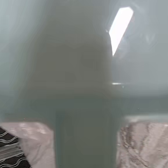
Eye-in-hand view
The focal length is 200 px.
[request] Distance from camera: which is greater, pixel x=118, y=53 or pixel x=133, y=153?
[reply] pixel x=133, y=153
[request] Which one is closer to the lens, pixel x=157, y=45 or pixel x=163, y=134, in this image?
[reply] pixel x=157, y=45
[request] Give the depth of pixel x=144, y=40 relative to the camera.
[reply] 7.8cm
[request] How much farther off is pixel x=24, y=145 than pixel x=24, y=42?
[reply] 67.1cm
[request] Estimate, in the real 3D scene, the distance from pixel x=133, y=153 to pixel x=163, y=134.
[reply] 8.2cm
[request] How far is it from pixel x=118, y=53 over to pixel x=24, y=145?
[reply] 75.0cm
